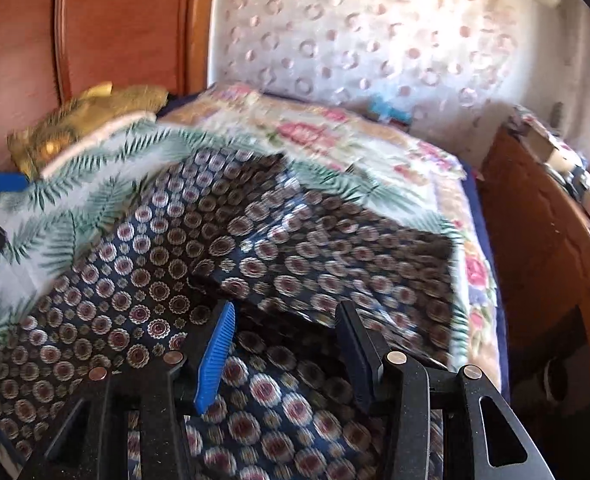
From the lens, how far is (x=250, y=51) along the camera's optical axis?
171.8 centimetres

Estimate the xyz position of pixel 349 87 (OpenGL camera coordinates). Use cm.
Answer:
(40.9, 111.5, -171.4)

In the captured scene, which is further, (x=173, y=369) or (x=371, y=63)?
(x=371, y=63)

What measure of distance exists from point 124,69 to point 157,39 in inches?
8.71

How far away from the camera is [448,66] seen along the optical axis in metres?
1.332

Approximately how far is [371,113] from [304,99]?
0.550 meters

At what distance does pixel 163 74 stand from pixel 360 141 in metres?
0.964

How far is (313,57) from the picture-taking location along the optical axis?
1630 millimetres

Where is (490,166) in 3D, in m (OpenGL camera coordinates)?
(1.436, 0.537, -1.523)

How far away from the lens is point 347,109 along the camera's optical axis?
6.011 ft

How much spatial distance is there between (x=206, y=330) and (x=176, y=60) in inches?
54.75

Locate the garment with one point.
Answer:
[149,274]

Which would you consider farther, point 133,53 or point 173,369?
point 133,53

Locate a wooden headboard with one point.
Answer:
[114, 24]

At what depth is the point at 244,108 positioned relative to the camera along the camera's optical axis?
1165 mm

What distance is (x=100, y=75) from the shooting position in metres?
0.646

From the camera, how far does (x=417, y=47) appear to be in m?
1.340

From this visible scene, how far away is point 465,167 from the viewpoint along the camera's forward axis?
3.893ft
